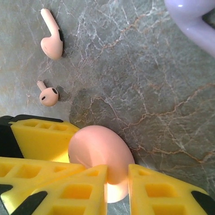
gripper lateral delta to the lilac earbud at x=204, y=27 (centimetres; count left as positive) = -2.5
